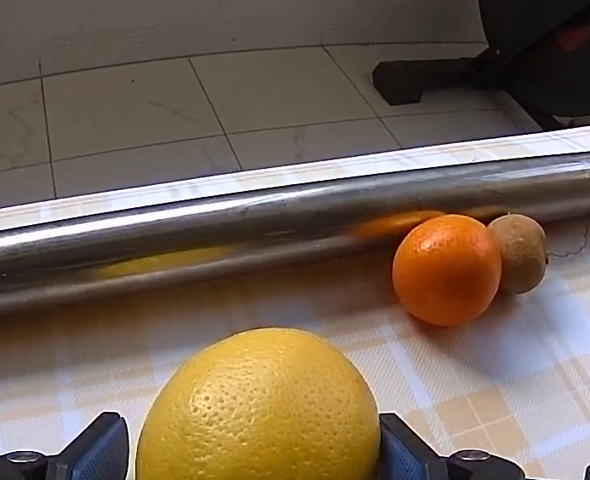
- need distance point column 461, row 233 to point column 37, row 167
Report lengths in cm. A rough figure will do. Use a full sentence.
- A straight line from point column 461, row 233 to point column 37, row 167 would be 92 centimeters long.
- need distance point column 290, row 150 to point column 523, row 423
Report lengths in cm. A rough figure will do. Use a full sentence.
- A straight line from point column 290, row 150 to point column 523, row 423 would be 92 centimeters long.
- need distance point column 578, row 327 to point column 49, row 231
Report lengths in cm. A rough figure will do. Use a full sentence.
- A straight line from point column 578, row 327 to point column 49, row 231 would be 19 centimeters long.
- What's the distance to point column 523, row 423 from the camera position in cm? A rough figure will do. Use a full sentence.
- Looking through the camera, point column 523, row 423 is about 19 centimeters away.
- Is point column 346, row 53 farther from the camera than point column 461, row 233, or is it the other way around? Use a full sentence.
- When point column 346, row 53 and point column 461, row 233 are compared by camera distance, the farther is point column 346, row 53.
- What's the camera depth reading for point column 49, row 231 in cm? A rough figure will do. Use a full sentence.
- Point column 49, row 231 appears at a camera distance of 19 centimeters.
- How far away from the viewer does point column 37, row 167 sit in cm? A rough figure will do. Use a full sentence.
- The distance between the lens and point column 37, row 167 is 99 centimeters.
